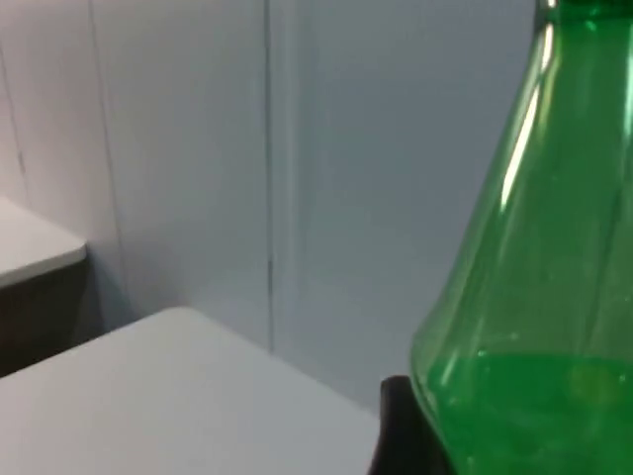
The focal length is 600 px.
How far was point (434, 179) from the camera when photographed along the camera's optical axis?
58.1 cm

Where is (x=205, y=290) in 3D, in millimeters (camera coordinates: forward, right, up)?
(930, -170, -55)

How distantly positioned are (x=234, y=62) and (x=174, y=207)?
27.3 centimetres

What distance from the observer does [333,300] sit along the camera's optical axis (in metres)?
0.730

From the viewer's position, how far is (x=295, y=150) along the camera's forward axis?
27.71 inches

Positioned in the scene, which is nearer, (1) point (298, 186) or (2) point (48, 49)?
(1) point (298, 186)

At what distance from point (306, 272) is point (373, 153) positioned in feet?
0.635

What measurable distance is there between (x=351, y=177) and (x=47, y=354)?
0.907 metres

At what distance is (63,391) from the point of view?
793 millimetres

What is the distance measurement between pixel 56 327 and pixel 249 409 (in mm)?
687

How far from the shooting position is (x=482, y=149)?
0.537 metres

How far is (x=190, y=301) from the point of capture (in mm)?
972

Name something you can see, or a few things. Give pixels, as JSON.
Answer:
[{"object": "clear green plastic bottle", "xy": [524, 298]}]

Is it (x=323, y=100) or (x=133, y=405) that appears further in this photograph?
(x=133, y=405)

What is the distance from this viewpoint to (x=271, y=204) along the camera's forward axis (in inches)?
29.92

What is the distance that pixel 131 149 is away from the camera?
954mm

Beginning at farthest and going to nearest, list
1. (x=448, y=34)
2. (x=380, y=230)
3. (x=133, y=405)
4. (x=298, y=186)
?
(x=133, y=405) > (x=298, y=186) > (x=380, y=230) > (x=448, y=34)

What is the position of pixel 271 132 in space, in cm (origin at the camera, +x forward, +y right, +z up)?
(72.2, -5.3, 14.7)
